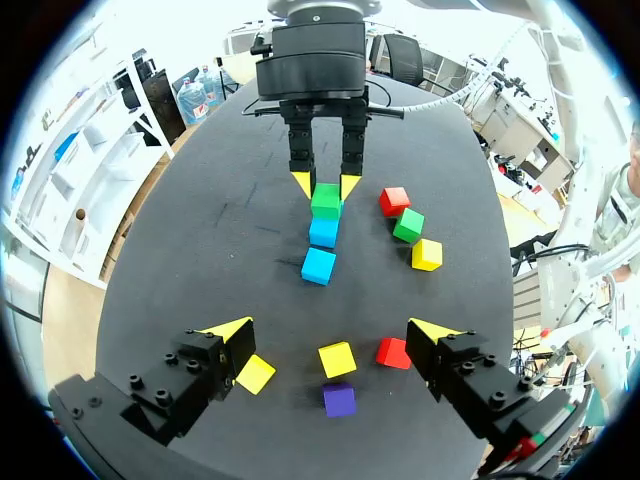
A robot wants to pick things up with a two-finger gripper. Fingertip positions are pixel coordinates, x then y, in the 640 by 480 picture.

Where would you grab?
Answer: [[402, 253], [443, 260]]

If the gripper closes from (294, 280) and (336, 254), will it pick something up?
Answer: Yes

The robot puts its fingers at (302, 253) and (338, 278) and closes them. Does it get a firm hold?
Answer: Yes

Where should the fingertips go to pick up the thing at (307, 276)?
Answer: [[296, 264], [339, 276]]

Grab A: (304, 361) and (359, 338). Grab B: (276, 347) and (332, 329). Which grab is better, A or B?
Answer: A

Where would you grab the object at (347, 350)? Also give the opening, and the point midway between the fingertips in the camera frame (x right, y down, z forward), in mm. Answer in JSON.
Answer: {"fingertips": [[312, 364], [357, 350]], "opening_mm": 52, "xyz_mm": [6, 122, 205]}

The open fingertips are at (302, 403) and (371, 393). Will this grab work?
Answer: Yes

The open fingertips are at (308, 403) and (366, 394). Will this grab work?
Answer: Yes

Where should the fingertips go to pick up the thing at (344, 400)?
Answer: [[313, 399], [360, 393]]

